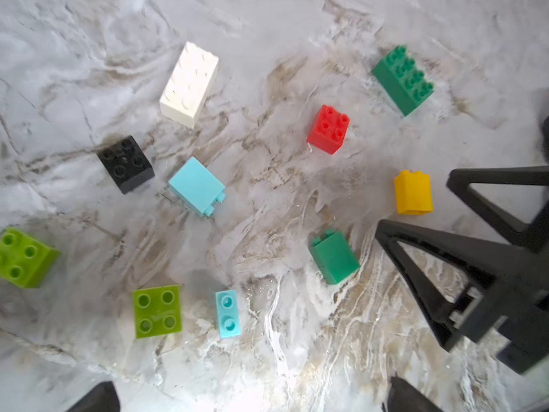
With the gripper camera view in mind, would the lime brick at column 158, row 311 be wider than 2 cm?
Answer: Yes.
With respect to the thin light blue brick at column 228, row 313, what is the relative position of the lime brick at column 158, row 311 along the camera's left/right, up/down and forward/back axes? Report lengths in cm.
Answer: 4.9 cm left; 0.4 cm up; 1.1 cm back.
